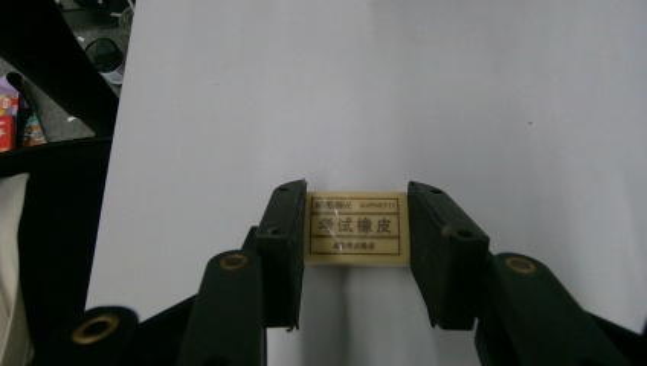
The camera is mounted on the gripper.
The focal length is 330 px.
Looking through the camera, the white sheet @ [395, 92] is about 5.1 in away.
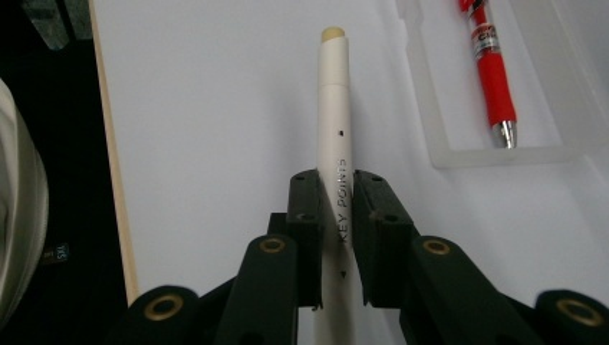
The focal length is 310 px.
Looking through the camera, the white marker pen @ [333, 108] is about 3.8 in away.
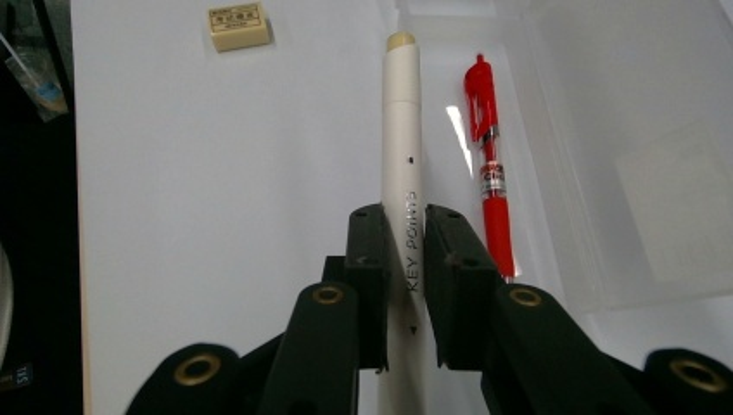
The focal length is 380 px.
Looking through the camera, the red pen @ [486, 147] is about 7.7 in away.
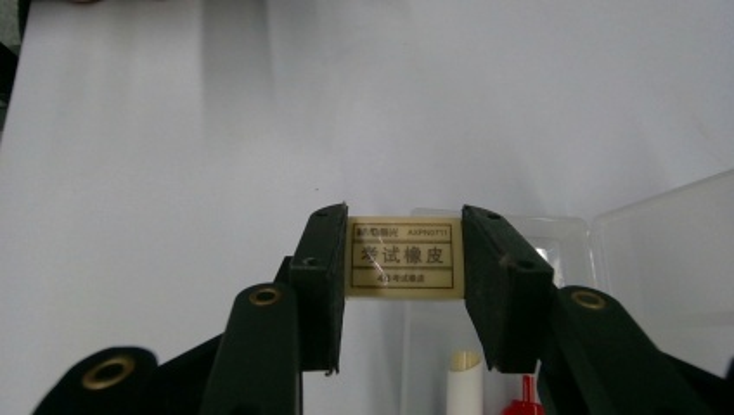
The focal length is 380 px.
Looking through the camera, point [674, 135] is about 7.5 in away.
